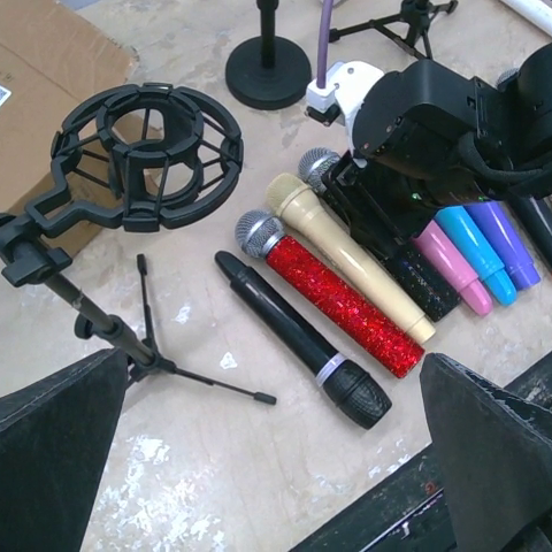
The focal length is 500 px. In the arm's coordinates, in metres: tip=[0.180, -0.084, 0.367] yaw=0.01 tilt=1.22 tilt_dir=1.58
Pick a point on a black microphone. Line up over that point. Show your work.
Black microphone: pixel (346, 382)
Spot straight below the gripper: (279, 442)
Error right in the picture ≈ 0.062 m
Error up in the picture ≈ 0.052 m
Picture right, in the arm's axes = (cos(yaw), sin(yaw)) = (cos(0.01), sin(0.01)) = (1.000, 0.010)
Picture up, in the arm's axes = (-sin(yaw), cos(yaw)) = (-0.010, 1.000)
Move = error right × picture right + error up × picture up = 0.062 × (1.000, 0.010) + 0.052 × (-0.010, 1.000) = (0.061, 0.053) m
Target = tip + move = (0.180, -0.084) + (0.061, 0.053) = (0.241, -0.031) m
Distance to move = √(0.061² + 0.053²) = 0.081 m
Already lined up (within 0.02 m)? 0.081 ≥ 0.02, so no
